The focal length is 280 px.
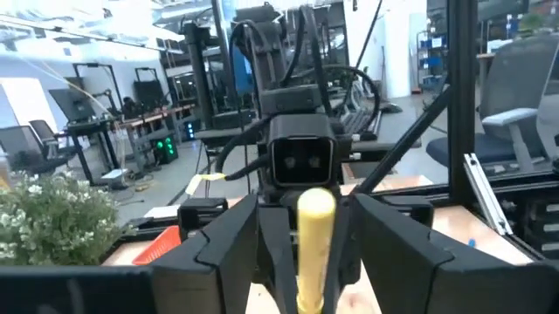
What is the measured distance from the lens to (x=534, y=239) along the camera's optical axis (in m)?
0.554

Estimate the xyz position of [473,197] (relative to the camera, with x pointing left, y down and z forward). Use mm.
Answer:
(-368, 73, 536)

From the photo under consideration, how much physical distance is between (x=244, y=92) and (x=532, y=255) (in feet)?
2.878

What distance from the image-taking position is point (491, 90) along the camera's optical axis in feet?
6.360

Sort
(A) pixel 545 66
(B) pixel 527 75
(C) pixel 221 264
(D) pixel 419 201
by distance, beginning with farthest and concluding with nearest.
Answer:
(B) pixel 527 75 > (A) pixel 545 66 > (D) pixel 419 201 > (C) pixel 221 264

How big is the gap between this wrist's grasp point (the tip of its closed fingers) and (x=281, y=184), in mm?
115

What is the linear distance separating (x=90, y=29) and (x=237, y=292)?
5.576 meters

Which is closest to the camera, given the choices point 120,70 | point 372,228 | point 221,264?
point 221,264

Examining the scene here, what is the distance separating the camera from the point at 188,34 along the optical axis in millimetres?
1051

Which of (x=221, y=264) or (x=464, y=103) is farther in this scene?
(x=464, y=103)

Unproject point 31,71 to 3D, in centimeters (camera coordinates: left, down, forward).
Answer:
(357.5, -126.3, 399.1)

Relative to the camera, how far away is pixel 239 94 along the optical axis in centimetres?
102.9

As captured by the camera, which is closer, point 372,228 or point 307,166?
point 372,228

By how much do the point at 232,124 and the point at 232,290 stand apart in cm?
101.6

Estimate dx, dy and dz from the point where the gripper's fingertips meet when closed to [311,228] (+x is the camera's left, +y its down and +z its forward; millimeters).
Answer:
(1, 3, -19)

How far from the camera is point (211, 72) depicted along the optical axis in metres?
1.084

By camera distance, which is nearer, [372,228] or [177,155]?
[372,228]

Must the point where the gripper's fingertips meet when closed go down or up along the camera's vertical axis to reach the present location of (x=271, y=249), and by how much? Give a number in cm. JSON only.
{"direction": "down", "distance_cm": 3.6}

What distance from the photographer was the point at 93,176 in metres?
3.978

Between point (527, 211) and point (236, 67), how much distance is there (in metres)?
0.887

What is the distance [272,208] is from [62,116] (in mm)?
5161

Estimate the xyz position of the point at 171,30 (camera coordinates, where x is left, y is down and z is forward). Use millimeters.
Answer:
(1851, -2165, 4723)

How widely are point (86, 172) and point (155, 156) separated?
1.069 metres

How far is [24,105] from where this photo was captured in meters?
3.858

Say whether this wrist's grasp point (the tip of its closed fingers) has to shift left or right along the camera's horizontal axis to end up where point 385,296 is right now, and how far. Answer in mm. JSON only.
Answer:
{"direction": "right", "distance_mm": 20}

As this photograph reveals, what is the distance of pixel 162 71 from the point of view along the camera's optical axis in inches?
191.44

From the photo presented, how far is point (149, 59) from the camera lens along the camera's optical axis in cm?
477.4
